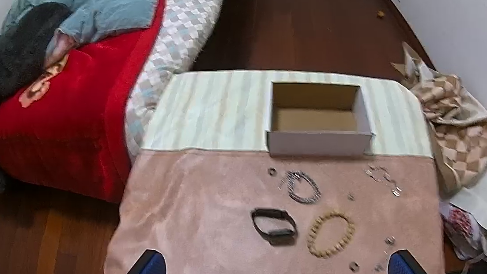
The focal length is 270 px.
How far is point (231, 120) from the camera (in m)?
0.530
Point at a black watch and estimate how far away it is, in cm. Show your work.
Pixel: (281, 236)
Edges: (274, 208), (274, 245)
Size in the image = 245 - 208 = 37 px
Real size ≈ 5.8 cm
Distance = focal length * real size / size in the image = 270 * 5.8 / 37 = 42.3 cm
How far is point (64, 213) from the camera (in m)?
0.870
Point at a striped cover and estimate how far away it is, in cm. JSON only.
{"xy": [223, 108], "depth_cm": 54.6}
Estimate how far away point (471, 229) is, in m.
0.668
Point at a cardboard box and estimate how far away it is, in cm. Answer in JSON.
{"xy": [316, 119], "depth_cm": 52.9}
